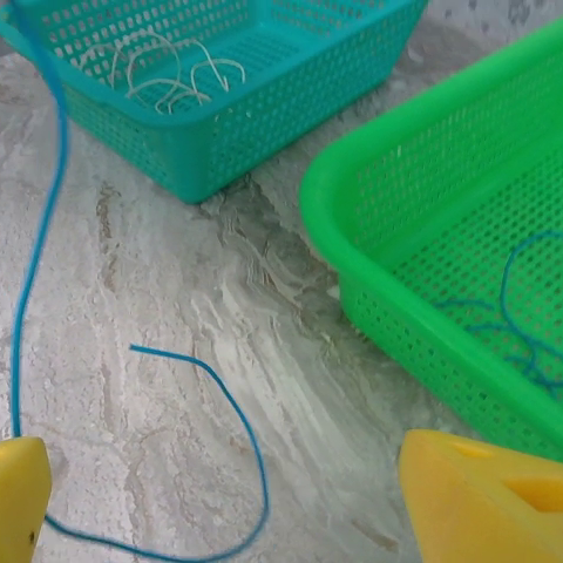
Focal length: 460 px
The green basket at (419, 204) sideways from the fingers: how far?

The lateral move that lines the hand up with the green basket at (419, 204) is 14.5 cm to the right.

Before approaching the teal basket at (312, 55), how far must I move horizontally and vertically to be lined up?

Lining up the fingers on the teal basket at (312, 55) means moving them 6.4 cm to the right and 7.9 cm up.

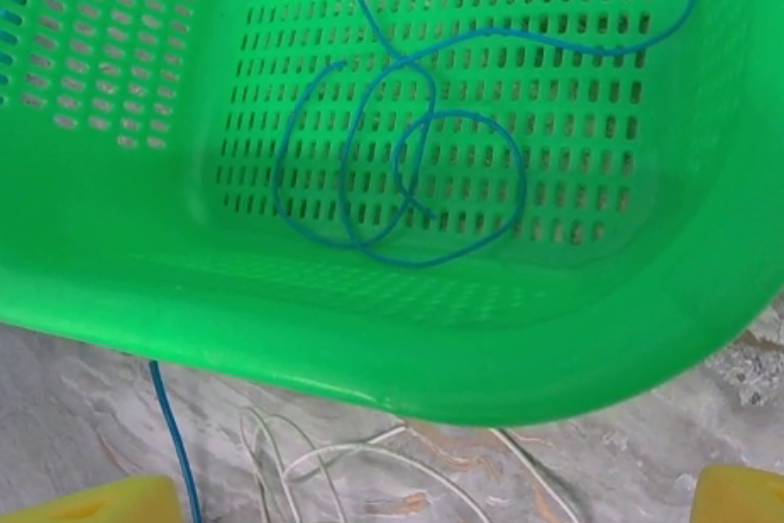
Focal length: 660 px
The green basket at (134, 7) sideways from the fingers: how far?

The lateral move that lines the hand up with the green basket at (134, 7) is 11.6 cm to the left.

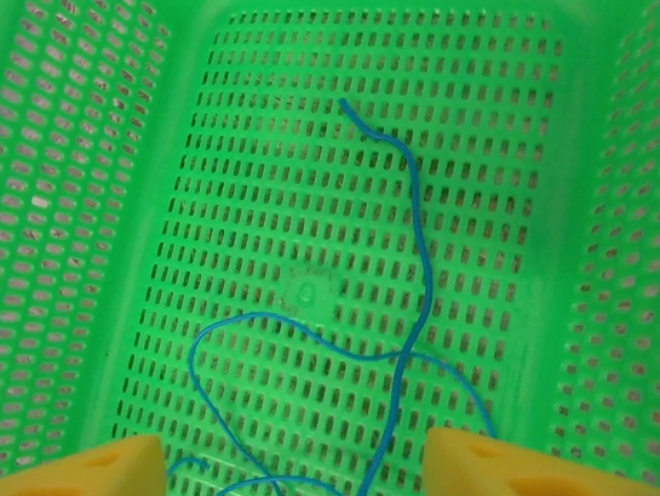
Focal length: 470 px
The green basket at (137, 165) sideways from the fingers: how far?

The lateral move that lines the hand up with the green basket at (137, 165) is 7.6 cm to the left.

